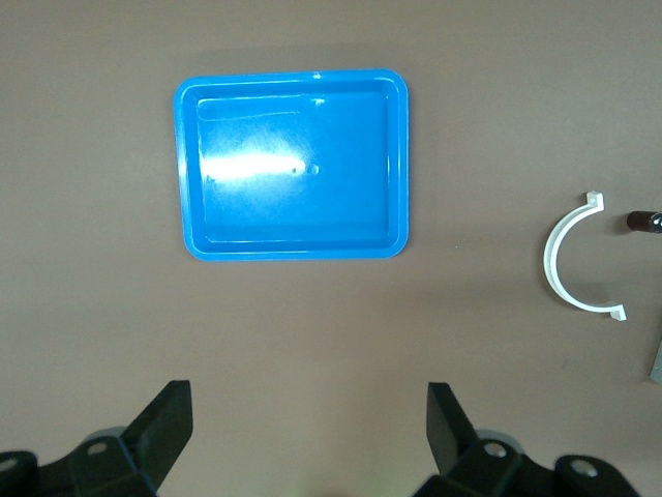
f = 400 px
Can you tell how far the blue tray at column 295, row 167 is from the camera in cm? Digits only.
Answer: 60.1
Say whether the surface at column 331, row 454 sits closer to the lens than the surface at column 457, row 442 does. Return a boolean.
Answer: false
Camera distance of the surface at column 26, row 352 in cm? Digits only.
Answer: 66.3
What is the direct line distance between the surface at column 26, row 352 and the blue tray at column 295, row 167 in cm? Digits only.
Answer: 54.5
